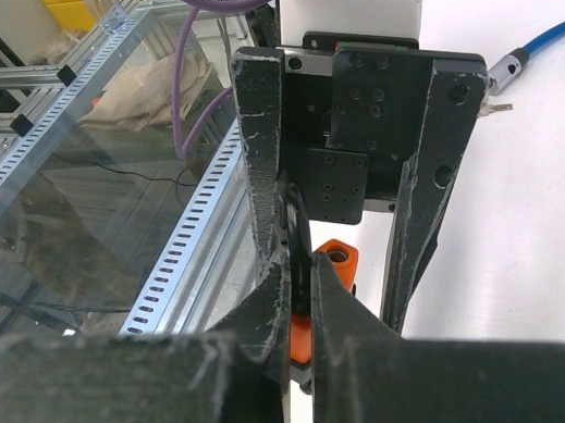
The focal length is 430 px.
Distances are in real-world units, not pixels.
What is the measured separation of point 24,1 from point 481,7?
99.91 inches

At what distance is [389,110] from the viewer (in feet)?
0.582

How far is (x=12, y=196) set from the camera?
0.646 m

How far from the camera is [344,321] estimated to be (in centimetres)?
8.6

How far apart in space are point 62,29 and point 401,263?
284.4cm

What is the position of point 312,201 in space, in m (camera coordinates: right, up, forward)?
(0.016, 0.005, 0.214)

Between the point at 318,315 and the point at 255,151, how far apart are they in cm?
10.2

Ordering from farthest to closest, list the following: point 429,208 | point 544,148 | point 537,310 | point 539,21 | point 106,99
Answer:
1. point 106,99
2. point 539,21
3. point 544,148
4. point 537,310
5. point 429,208

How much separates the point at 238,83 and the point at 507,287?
0.894 feet

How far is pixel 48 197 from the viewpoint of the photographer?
2.045 ft

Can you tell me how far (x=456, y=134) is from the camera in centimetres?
16.1

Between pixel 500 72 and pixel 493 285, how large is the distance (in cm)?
24.1

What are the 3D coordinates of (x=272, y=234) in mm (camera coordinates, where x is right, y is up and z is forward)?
(-4, -10, 180)

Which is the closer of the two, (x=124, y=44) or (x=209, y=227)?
(x=209, y=227)

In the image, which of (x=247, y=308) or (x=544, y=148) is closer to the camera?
(x=247, y=308)

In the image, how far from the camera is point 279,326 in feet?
0.275

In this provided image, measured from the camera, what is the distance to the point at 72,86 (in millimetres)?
754

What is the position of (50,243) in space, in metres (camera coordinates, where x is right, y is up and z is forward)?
(-0.296, -0.040, 0.556)

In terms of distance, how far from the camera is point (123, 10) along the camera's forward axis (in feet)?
2.827

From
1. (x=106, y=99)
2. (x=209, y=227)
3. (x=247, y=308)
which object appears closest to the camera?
(x=247, y=308)

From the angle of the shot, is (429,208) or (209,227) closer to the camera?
(429,208)

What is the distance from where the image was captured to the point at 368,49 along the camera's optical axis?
0.546 ft

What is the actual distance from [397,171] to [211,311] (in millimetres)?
261
